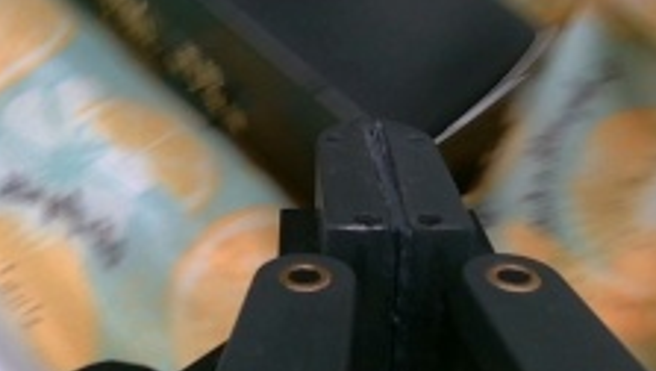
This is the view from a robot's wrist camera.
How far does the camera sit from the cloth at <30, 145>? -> 133 mm
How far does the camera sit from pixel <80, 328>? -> 120 mm
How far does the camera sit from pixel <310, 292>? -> 68 mm
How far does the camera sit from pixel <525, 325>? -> 63 mm
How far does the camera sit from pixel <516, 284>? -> 72 mm
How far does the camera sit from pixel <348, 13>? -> 134 mm
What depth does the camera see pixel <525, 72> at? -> 133 mm
